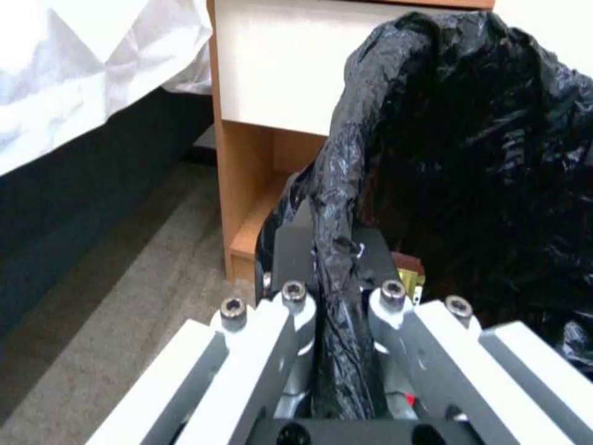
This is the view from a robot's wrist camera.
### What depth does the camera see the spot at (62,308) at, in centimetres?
59.2 centimetres

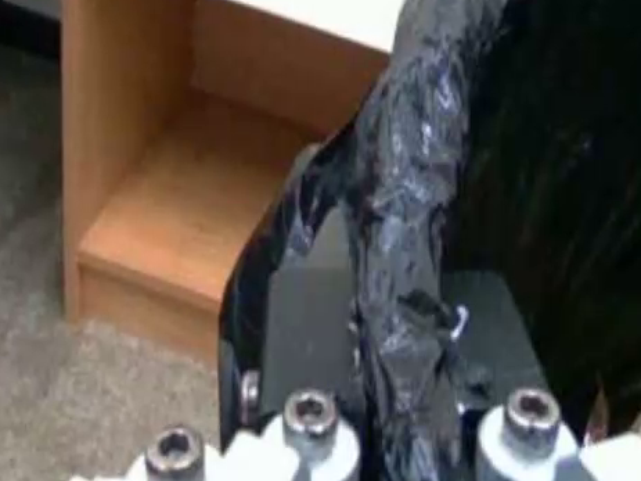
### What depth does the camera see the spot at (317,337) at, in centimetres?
10.4 centimetres

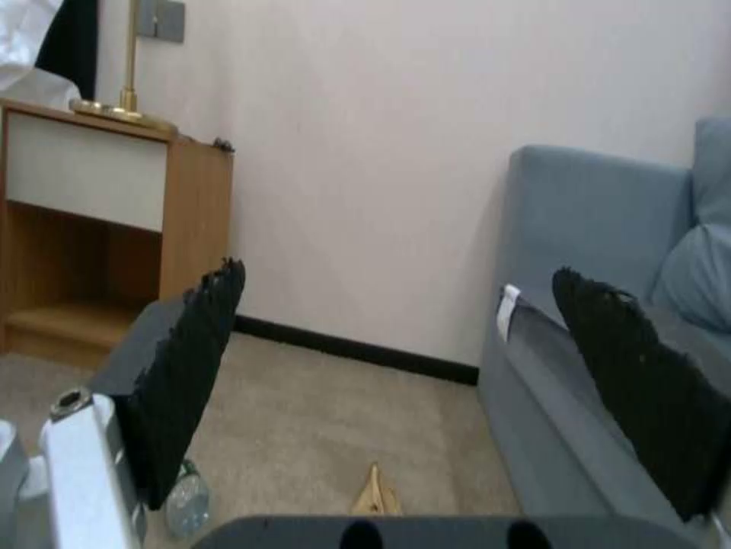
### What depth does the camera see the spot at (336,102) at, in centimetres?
115.0 centimetres

